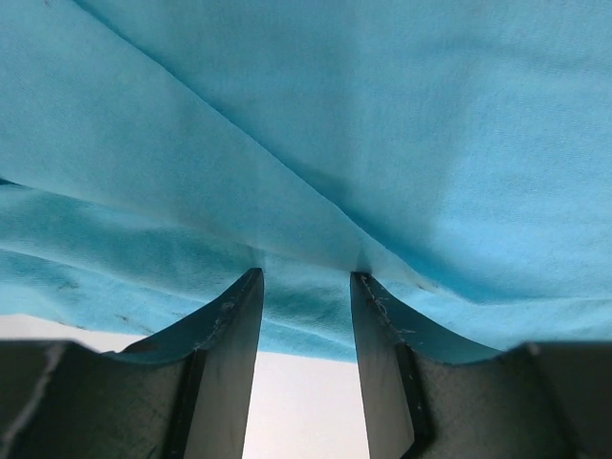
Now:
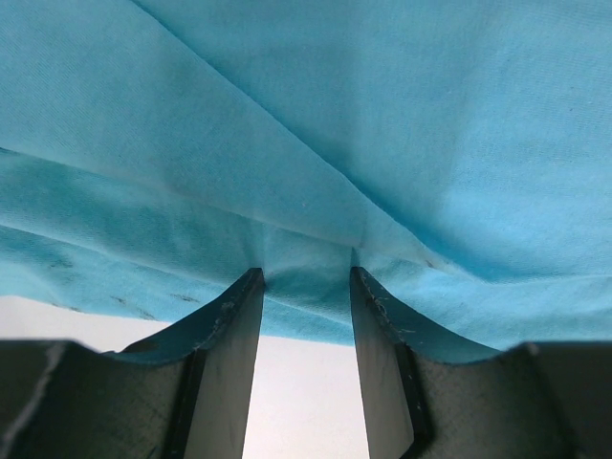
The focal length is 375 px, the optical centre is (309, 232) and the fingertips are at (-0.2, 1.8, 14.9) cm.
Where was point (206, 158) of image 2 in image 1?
[208, 192]
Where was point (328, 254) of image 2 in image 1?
[323, 278]
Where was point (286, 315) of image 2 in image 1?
[282, 332]
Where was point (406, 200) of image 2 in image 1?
[397, 228]
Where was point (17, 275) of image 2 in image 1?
[25, 296]
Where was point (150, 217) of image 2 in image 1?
[153, 244]
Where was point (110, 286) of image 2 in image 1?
[114, 305]
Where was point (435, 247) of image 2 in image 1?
[424, 271]
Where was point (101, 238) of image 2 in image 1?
[107, 262]
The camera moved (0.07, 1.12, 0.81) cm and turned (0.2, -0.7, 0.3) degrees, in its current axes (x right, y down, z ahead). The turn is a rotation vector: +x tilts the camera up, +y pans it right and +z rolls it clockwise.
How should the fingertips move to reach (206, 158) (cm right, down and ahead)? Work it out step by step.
Same point in image 1: (208, 192)
Lens distortion: small
Without the rotation = (208, 192) rotated by (-0.2, 0.7, -0.3) degrees = (213, 194)
Shift in y = 194 - 158 = 36 px
Pixels from centre = 194 - 232 = -38 px
Depth = (focal length · move down - pixels from centre · move ahead) / shift = (375 · 1.12 - (-38) · 0.81) / 36 = (420 - (-30.78)) / 36 = 450.78 / 36 = 12.5 cm
Right of the camera = (x - centre x) · depth / focal length = (206 - 309) · 12.5 / 375 = -3.4 cm
Down from the camera = (y - centre y) · depth / focal length = (158 - 232) · 12.5 / 375 = -2.5 cm
From the fingertips = (right, down, depth) - fingertips = (-3.4, -2.5, 12.5) - (-0.2, 1.8, 14.9) = (-3.2, -4.3, -2.4) cm
Would closing now pinch that exact spot? no
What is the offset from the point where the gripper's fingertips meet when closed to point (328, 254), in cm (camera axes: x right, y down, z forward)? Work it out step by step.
Same point in image 1: (323, 278)
Lens distortion: small
Without the rotation = (323, 278) rotated by (-0.2, 0.7, -0.3) degrees = (328, 279)
Shift in y = 279 - 254 = 25 px
Pixels from centre = 279 - 232 = 47 px
Depth = (focal length · move down - pixels from centre · move ahead) / shift = (375 · 1.12 - 47 · 0.81) / 25 = (420 - 38.07) / 25 = 381.93 / 25 = 15.3 cm
Right of the camera = (x - centre x) · depth / focal length = (328 - 309) · 15.3 / 375 = 0.8 cm
Down from the camera = (y - centre y) · depth / focal length = (254 - 232) · 15.3 / 375 = 0.9 cm
From the fingertips = (right, down, depth) - fingertips = (0.8, 0.9, 15.3) - (-0.2, 1.8, 14.9) = (1.0, -0.9, 0.4) cm
Would closing now pinch that exact spot? maybe
